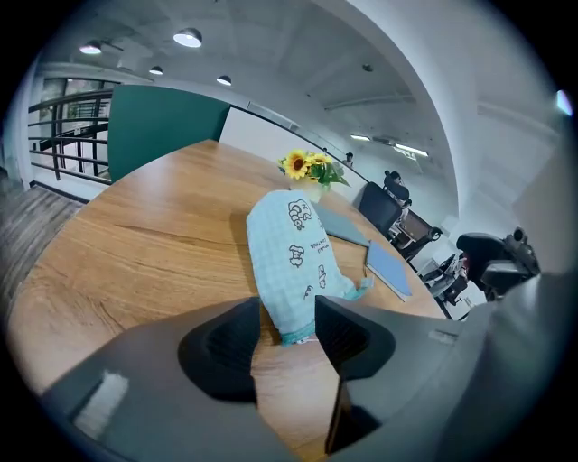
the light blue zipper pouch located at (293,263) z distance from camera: 15 cm
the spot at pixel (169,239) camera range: 13 cm
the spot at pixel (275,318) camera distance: 11 cm
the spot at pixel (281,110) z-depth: 398 cm
